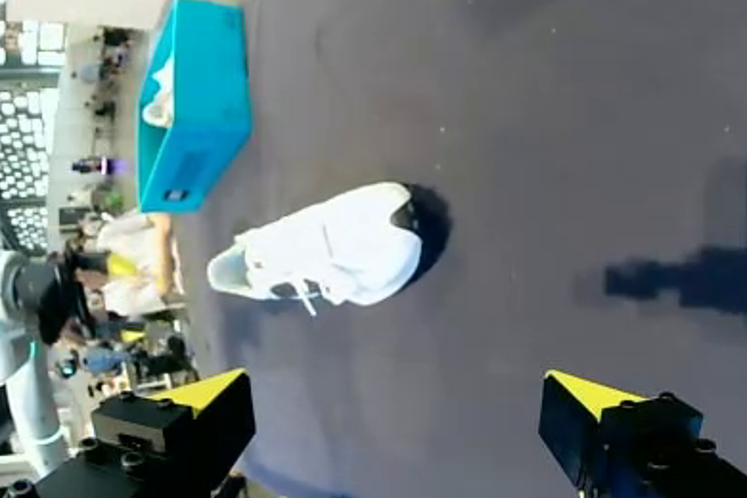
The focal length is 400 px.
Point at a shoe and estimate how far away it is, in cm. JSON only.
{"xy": [330, 246], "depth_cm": 35.2}
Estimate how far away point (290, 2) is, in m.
0.533
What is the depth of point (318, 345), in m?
0.506
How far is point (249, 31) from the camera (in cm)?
63.5
